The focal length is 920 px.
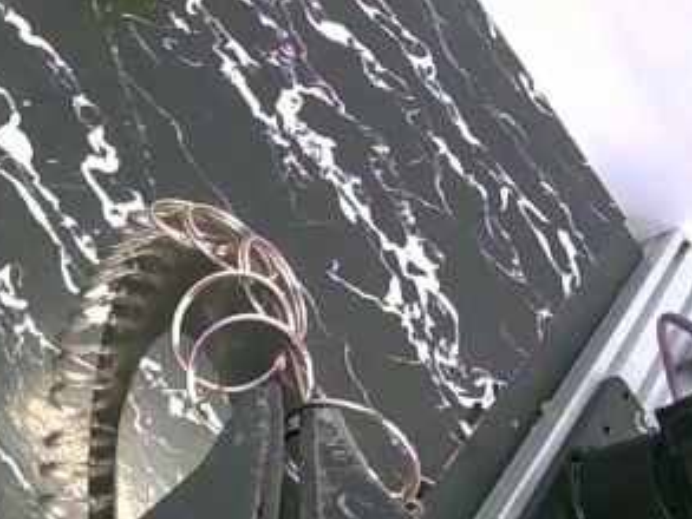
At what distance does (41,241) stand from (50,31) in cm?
11.1

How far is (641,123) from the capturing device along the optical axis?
29.26 inches

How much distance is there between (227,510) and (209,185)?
0.376 meters

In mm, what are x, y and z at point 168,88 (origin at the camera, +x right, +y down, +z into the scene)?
(-90, -87, 469)

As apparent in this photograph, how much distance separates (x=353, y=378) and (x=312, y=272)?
0.059 metres

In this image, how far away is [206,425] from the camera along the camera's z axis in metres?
0.402

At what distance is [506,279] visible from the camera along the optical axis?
595mm

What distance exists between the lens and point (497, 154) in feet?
2.124

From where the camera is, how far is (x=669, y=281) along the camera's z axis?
2.397 feet

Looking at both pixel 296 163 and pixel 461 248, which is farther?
pixel 461 248

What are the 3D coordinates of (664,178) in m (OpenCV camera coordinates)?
(0.257, -0.065, 0.757)

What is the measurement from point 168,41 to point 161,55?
0.040 feet

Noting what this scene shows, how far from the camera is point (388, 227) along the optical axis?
1.766ft

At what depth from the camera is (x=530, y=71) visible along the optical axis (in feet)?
2.381

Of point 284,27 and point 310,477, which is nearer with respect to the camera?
point 310,477

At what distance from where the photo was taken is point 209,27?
50.6 cm

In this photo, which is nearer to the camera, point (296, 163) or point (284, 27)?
point (296, 163)
